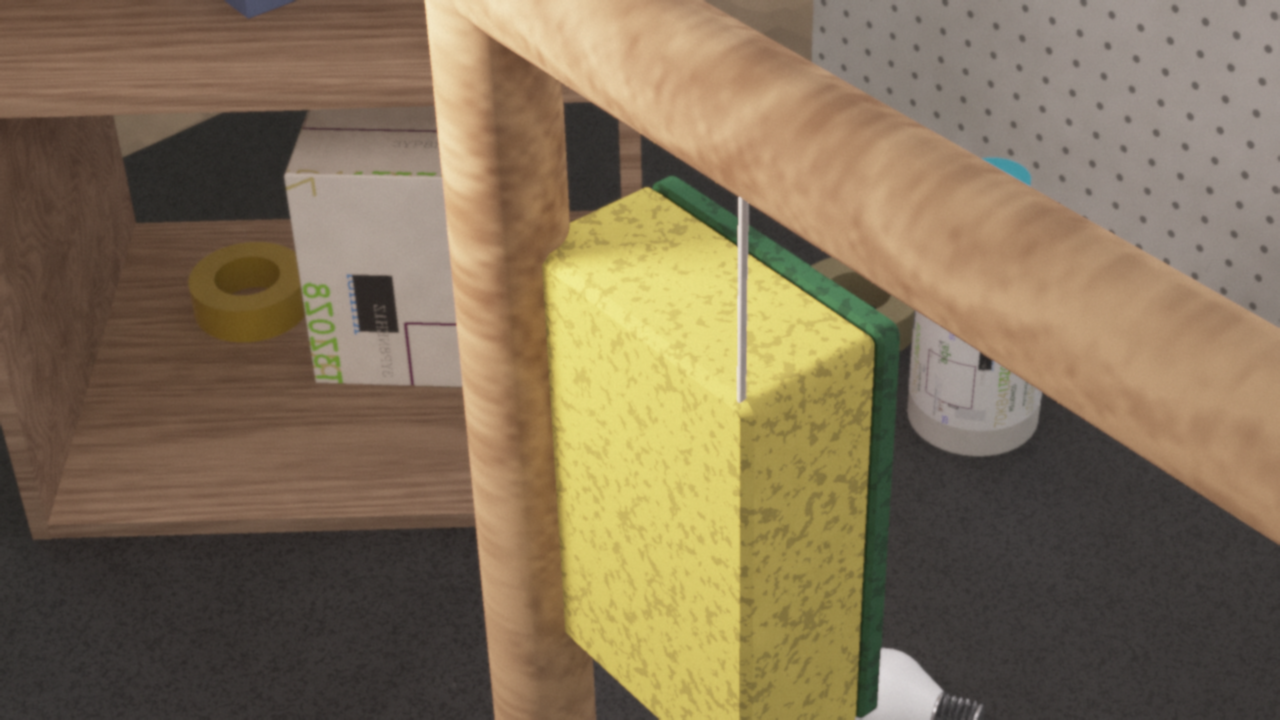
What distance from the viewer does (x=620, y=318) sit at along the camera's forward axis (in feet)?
1.39

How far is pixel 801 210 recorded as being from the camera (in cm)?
34.0

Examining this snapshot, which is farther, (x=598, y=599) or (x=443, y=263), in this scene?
(x=443, y=263)

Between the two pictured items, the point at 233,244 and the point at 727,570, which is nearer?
the point at 727,570

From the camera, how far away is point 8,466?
97.8 cm

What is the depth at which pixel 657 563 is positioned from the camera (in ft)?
1.49

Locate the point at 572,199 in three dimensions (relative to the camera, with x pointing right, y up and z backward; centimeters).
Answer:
(-3.6, 8.5, -113.5)

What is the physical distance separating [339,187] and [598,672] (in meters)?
0.24

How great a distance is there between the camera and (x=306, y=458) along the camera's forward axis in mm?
966

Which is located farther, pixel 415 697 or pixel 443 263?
pixel 443 263

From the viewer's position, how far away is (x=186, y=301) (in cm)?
106.0

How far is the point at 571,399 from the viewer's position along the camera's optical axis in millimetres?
455

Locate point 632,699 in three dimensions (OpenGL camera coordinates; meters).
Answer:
(-0.003, -0.136, -0.859)

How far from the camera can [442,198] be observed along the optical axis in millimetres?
935

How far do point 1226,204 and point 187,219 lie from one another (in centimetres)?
64.6

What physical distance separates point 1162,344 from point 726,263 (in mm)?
152

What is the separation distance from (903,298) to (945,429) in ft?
2.11

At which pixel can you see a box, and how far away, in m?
(374, 247), 0.955 m
